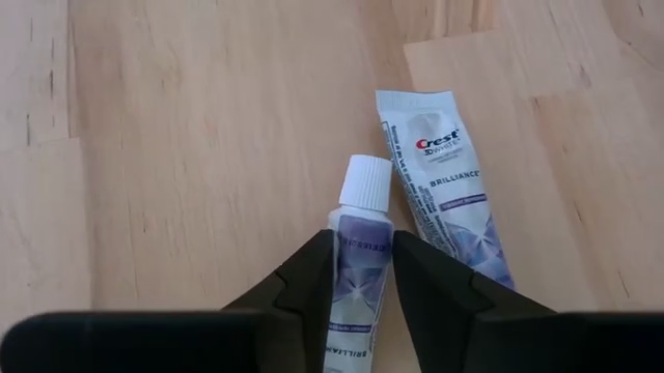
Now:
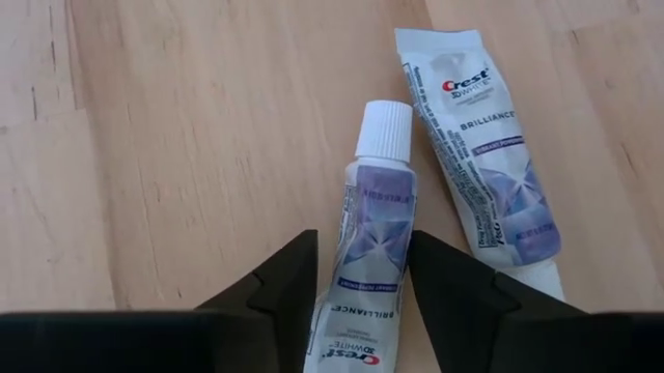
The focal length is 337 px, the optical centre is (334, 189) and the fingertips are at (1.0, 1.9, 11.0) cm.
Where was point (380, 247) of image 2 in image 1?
[357, 291]
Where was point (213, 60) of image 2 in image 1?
[207, 100]
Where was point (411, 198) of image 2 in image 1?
[387, 247]
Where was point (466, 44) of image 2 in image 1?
[440, 104]
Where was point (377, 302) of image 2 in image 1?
[351, 341]
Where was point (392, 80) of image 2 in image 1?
[372, 131]
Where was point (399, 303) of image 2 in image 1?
[372, 342]
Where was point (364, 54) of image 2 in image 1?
[348, 106]
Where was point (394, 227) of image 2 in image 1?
[371, 273]
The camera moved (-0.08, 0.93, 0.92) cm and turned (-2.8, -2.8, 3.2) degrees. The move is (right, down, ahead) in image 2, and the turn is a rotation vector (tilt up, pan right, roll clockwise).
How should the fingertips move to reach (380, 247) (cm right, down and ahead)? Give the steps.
In image 1: (357, 291)
Lens distortion: small
Corrected for the turn = (357, 291) rotated by (2.8, 2.8, -3.2) degrees = (378, 272)
Parallax in y = 272 - 247 = 25 px
Pixels from centre = 272 - 189 = 83 px
Depth = (focal length · move down - pixels from centre · move ahead) / parallax = (337 · 0.93 - 83 · 0.92) / 25 = (313.41 - 76.36) / 25 = 237.05 / 25 = 9.5 cm
Right of the camera = (x - centre x) · depth / focal length = (380 - 334) · 9.5 / 337 = 1.3 cm
Down from the camera = (y - centre y) · depth / focal length = (247 - 189) · 9.5 / 337 = 1.6 cm
From the fingertips = (right, down, depth) - fingertips = (1.3, 1.6, 9.5) - (1.0, 1.9, 11.0) = (0.3, -0.3, -1.5) cm
Between the fingers? yes
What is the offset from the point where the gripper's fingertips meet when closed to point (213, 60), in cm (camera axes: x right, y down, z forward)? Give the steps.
In image 1: (207, 100)
Lens distortion: small
Corrected for the turn = (207, 100) rotated by (2.8, 2.8, -3.2) degrees = (219, 91)
Parallax in y = 91 - 60 = 31 px
Pixels from centre = 91 - 189 = -98 px
Depth = (focal length · move down - pixels from centre · move ahead) / parallax = (337 · 0.93 - (-98) · 0.92) / 31 = (313.41 - (-90.16)) / 31 = 403.57 / 31 = 13.0 cm
Right of the camera = (x - centre x) · depth / focal length = (213 - 334) · 13.0 / 337 = -4.7 cm
Down from the camera = (y - centre y) · depth / focal length = (60 - 189) · 13.0 / 337 = -5.0 cm
From the fingertips = (right, down, depth) - fingertips = (-4.7, -5.0, 13.0) - (1.0, 1.9, 11.0) = (-5.7, -6.9, 2.0) cm
Between the fingers? no
